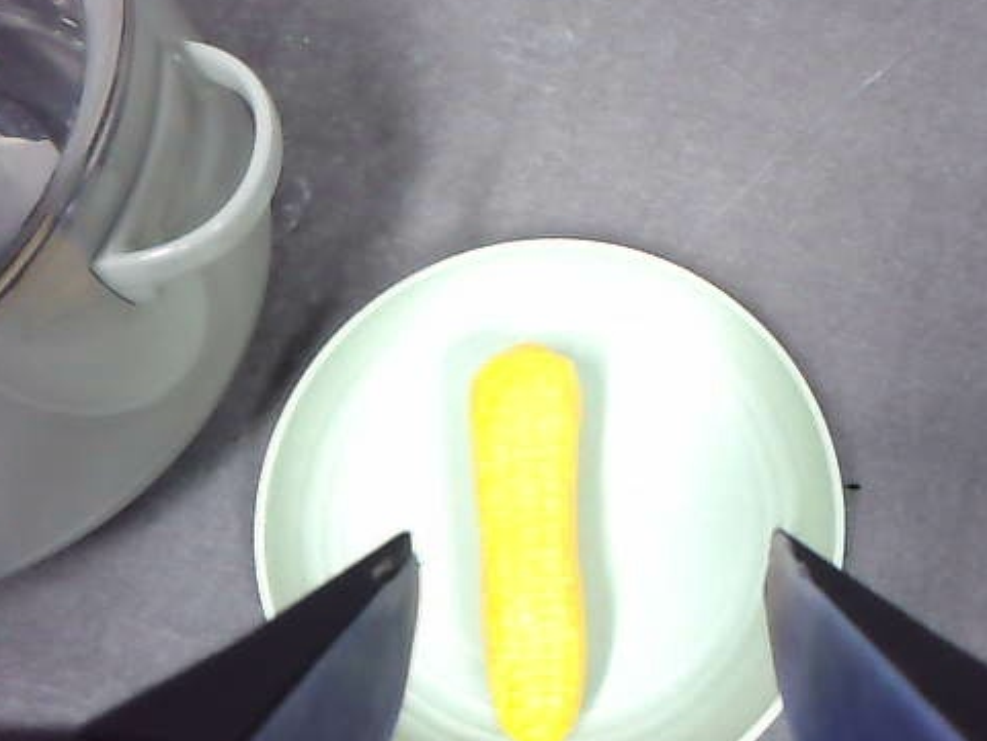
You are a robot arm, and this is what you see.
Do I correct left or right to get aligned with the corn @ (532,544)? left
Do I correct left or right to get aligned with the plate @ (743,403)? right
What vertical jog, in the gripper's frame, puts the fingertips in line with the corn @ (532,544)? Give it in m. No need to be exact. down: 0.09 m
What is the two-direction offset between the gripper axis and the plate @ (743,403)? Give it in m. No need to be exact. right: 0.06 m, then down: 0.06 m
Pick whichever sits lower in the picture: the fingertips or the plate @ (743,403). the fingertips
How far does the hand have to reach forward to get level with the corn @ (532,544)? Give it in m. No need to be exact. 0.14 m
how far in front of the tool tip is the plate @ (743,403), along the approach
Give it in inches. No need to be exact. 8 in
